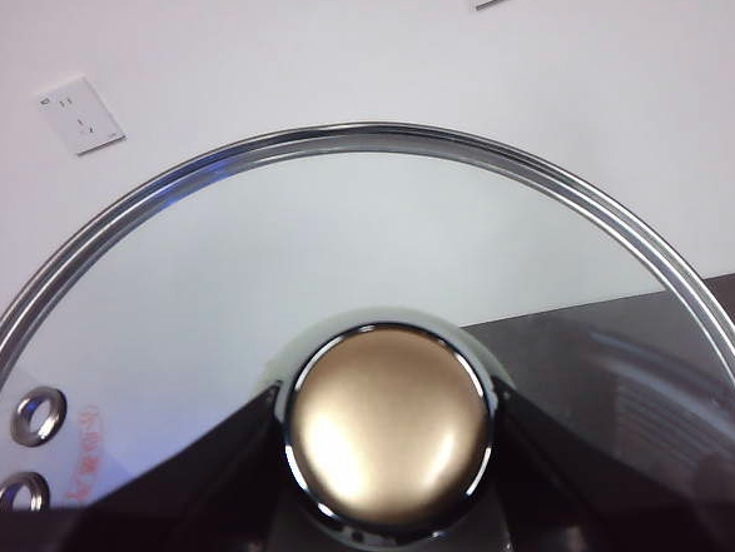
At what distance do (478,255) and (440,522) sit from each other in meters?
0.673

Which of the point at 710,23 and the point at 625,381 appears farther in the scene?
the point at 710,23

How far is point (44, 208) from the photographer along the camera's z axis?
3.016 ft

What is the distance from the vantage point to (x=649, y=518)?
0.065m

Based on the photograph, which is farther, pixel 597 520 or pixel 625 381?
pixel 625 381

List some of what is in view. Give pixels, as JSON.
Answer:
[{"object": "glass lid", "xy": [354, 232]}]

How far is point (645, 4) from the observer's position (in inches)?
24.49

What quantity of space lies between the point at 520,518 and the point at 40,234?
3.343 ft

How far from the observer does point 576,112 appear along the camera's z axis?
70.4 cm

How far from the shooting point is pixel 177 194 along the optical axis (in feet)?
0.627

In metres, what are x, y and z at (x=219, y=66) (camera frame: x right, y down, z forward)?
(-0.192, -0.273, 0.756)

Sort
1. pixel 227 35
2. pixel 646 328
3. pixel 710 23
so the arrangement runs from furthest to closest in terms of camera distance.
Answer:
pixel 227 35 > pixel 710 23 > pixel 646 328

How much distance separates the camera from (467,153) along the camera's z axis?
6.90 inches

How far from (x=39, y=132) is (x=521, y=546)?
931 mm

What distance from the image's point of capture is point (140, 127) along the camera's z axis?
0.819 metres

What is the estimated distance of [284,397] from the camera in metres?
0.115

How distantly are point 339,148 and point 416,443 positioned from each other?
0.356ft

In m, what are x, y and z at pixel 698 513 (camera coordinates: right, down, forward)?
(0.033, 0.024, 0.056)
